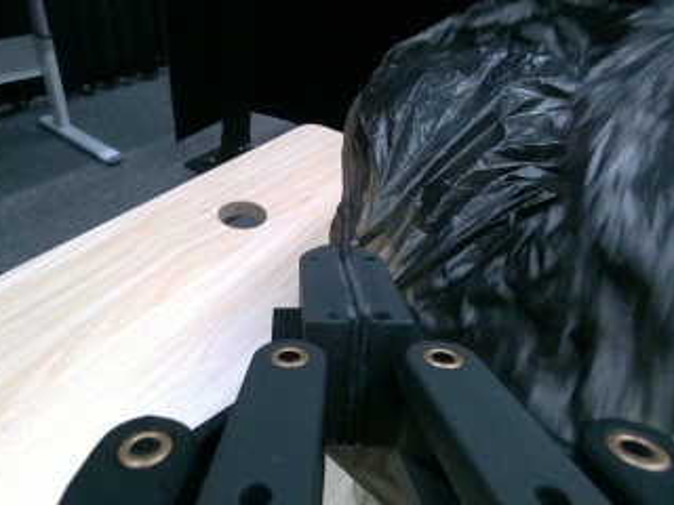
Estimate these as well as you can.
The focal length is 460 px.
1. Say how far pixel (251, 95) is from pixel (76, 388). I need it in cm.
approx. 152.7 centimetres
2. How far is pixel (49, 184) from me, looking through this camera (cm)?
approx. 156.7 centimetres
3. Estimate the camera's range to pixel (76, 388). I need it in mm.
approx. 282 millimetres
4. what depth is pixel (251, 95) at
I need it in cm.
approx. 165.1 centimetres
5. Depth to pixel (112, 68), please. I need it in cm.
approx. 227.0 centimetres
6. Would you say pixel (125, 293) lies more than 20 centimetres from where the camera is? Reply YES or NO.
YES
